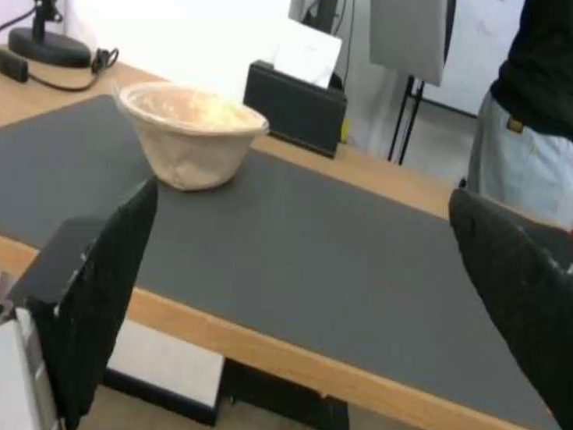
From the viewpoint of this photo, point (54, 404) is 78mm away.
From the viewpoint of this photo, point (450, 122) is 3072mm away.
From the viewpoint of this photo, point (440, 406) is 298mm away.
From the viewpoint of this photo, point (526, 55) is 1289mm away.
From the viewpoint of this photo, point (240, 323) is 294mm away.
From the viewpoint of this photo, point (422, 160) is 3177mm away.
